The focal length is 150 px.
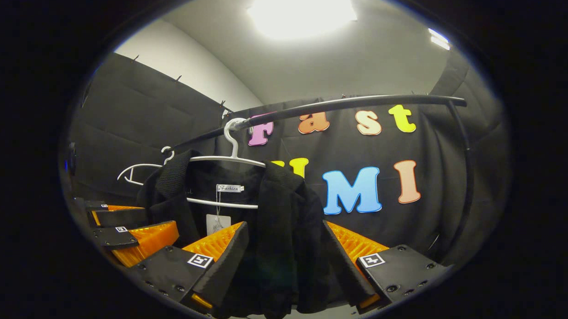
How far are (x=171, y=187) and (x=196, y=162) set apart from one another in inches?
3.30

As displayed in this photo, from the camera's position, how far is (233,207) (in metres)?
0.256

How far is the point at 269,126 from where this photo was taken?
3.708 ft

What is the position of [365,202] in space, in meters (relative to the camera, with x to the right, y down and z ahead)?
(0.444, 0.268, 0.686)

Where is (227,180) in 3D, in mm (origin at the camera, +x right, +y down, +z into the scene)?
(-116, 49, 281)

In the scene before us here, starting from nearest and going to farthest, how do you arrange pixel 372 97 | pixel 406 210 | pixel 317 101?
pixel 372 97 < pixel 406 210 < pixel 317 101

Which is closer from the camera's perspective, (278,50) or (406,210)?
(406,210)

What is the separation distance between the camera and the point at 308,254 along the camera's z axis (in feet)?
0.838

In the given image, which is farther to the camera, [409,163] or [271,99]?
[271,99]

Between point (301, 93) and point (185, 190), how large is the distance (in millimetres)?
2881

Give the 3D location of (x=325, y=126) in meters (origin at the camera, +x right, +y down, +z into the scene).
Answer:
(0.288, -0.258, 0.967)

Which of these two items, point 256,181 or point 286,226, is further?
point 256,181

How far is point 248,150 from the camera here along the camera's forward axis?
3.644ft

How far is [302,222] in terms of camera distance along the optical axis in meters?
0.271

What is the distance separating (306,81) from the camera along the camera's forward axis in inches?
89.56

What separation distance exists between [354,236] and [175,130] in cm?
120.1

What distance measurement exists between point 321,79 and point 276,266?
2769 millimetres

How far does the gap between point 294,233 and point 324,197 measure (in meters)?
0.565

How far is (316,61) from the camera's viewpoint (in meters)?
1.804

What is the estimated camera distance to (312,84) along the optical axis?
2.317 metres

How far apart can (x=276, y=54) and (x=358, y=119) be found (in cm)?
183.7

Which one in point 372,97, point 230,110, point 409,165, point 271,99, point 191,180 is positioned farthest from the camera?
point 271,99

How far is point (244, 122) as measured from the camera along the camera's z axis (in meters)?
0.272
